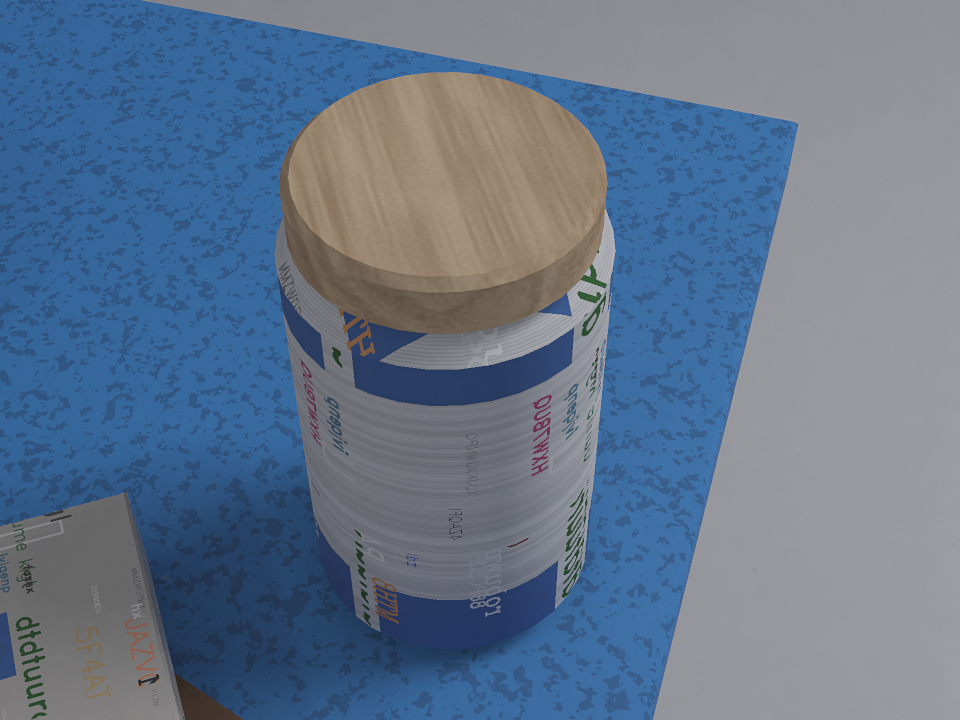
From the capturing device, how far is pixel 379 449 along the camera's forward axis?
0.966 feet

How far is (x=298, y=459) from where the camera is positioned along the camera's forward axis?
395 mm

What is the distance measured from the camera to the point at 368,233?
0.27 m

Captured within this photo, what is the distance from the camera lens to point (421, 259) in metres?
0.26

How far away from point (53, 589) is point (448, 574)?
91 mm

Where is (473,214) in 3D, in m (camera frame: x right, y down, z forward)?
(-0.001, -0.027, 0.271)

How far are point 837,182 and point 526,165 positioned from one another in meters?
1.15

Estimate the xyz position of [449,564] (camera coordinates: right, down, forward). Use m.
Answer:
(-0.007, 0.046, 0.321)

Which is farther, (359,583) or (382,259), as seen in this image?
(359,583)

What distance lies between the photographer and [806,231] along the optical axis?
1.32 m

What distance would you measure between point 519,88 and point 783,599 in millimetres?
831

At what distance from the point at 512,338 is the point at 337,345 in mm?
34

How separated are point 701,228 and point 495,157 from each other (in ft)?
0.61

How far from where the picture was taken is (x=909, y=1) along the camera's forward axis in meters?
1.56

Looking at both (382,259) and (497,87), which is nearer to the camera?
(382,259)

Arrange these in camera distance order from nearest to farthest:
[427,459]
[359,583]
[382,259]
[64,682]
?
[382,259], [427,459], [64,682], [359,583]

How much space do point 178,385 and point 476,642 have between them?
0.404 feet

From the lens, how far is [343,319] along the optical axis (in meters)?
0.28

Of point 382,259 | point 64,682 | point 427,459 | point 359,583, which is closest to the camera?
point 382,259

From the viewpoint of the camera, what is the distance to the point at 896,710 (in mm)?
1005

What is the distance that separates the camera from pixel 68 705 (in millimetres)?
312

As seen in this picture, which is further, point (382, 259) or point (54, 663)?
point (54, 663)

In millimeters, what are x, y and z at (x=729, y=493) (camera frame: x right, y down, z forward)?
(195, 104, 1128)
